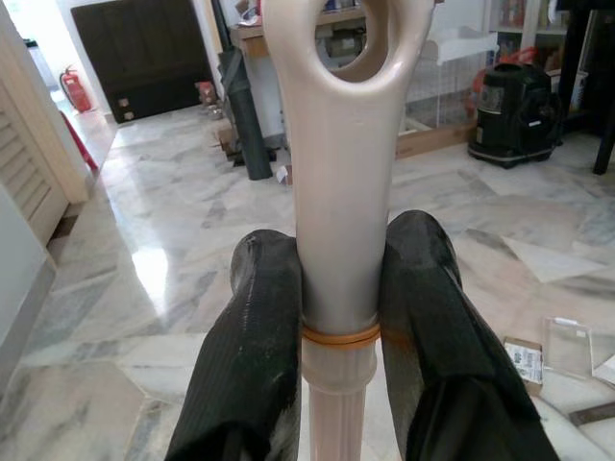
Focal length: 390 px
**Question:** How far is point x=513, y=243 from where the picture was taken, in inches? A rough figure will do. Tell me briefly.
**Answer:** From the lens, point x=513, y=243 is about 51 in away.

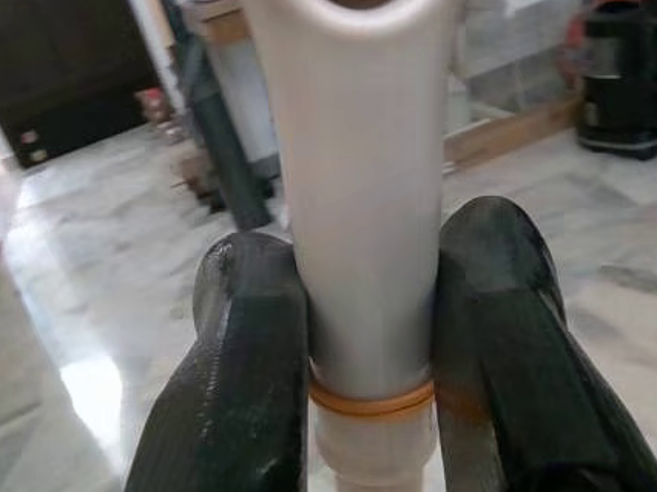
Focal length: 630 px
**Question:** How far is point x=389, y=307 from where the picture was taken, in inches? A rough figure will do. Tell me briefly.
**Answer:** From the lens, point x=389, y=307 is about 3 in away.

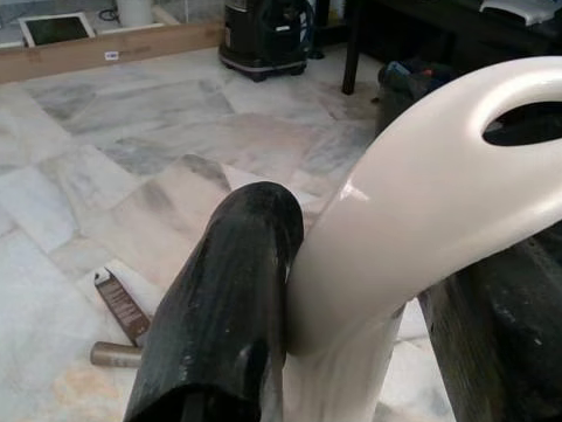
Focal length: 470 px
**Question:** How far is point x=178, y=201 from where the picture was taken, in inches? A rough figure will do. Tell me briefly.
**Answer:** From the lens, point x=178, y=201 is about 47 in away.

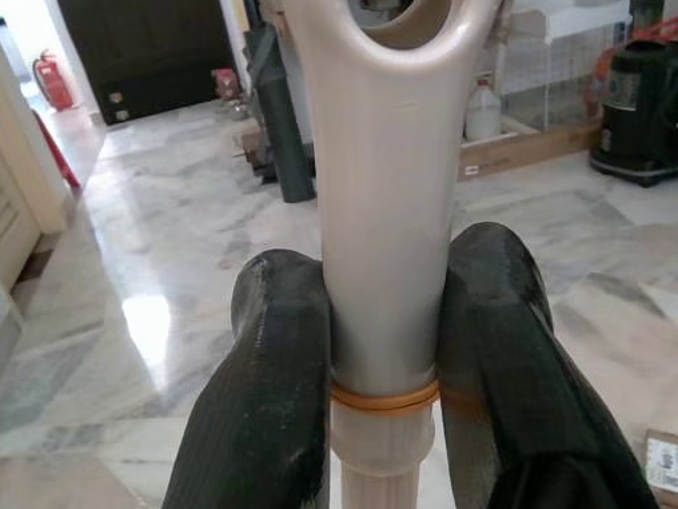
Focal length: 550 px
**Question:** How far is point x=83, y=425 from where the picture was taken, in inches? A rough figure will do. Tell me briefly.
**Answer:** From the lens, point x=83, y=425 is about 48 in away.

